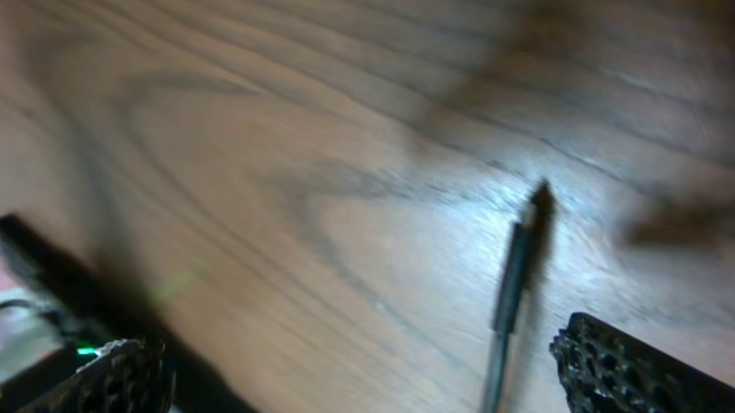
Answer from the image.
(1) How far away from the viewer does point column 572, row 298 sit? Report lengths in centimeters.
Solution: 12.0 cm
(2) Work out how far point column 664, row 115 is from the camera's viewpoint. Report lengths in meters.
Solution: 0.092 m
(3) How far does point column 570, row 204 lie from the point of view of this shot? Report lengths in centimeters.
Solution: 11.0 cm
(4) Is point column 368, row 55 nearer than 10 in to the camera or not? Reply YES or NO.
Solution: YES
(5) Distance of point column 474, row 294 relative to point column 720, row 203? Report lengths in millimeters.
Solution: 65 mm
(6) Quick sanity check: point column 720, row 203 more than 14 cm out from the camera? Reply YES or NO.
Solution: NO
